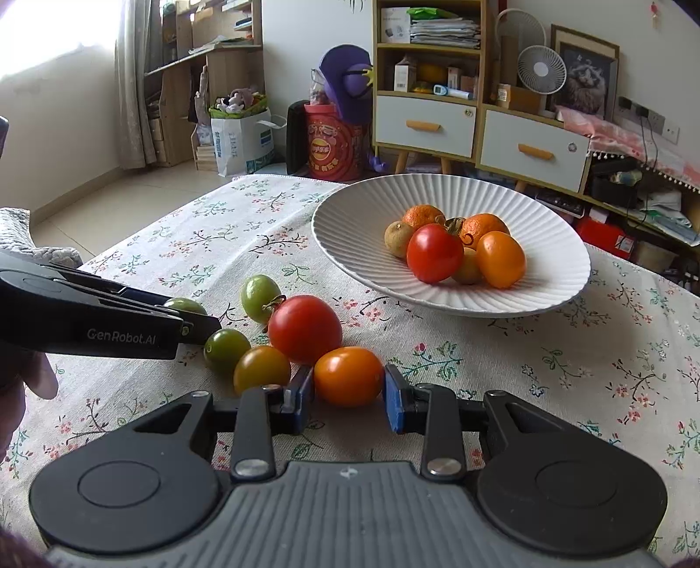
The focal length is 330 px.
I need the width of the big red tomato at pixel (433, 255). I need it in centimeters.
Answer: 3.4cm
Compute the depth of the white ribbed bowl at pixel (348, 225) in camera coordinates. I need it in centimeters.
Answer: 24.0cm
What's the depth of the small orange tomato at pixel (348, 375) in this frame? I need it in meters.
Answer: 0.124m
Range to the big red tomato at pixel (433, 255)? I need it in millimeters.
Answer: 186mm
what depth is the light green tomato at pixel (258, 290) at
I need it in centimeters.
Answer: 19.2cm
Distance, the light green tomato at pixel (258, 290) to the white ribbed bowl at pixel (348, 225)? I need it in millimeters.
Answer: 88mm
